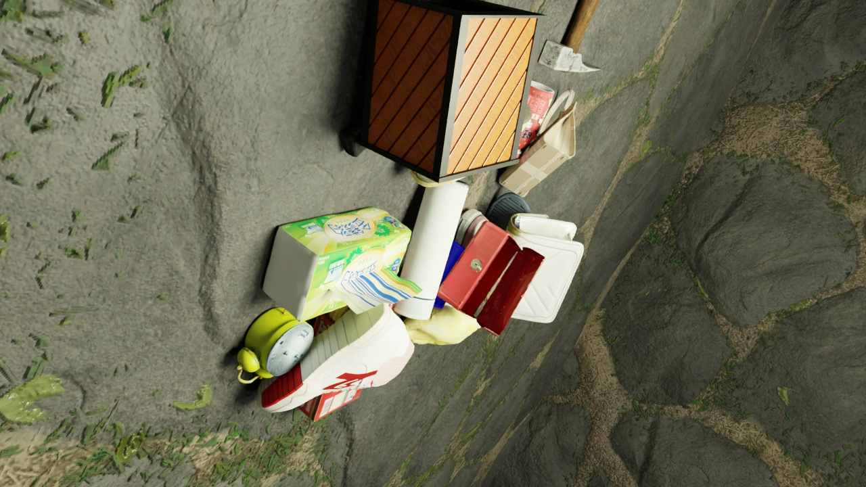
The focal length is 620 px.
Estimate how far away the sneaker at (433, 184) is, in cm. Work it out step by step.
Edge pixels: (413, 179), (533, 115)
Real size across the line of sight ~ 21.0 cm
Size in the image = sqrt((533 - 413)**2 + (179 - 115)**2) = 136 px
Depth = focal length * real size / size in the image = 620 * 21.0 / 136 = 95.7 cm
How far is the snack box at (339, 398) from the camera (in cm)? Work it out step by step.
Edge pixels: (341, 310), (320, 419)
Real size across the line of sight ~ 17.7 cm
Size in the image = sqrt((341 - 320)**2 + (419 - 310)**2) = 111 px
Depth = focal length * real size / size in the image = 620 * 17.7 / 111 = 98.9 cm
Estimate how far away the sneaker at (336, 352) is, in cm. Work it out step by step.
Edge pixels: (260, 387), (414, 346)
Real size across the line of sight ~ 22.8 cm
Size in the image = sqrt((414 - 260)**2 + (387 - 346)**2) = 159 px
Depth = focal length * real size / size in the image = 620 * 22.8 / 159 = 88.9 cm
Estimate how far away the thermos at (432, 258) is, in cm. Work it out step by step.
Edge pixels: (451, 181), (410, 318)
Real size across the line of sight ~ 22.9 cm
Size in the image = sqrt((451 - 410)**2 + (318 - 181)**2) = 143 px
Depth = focal length * real size / size in the image = 620 * 22.9 / 143 = 99.3 cm
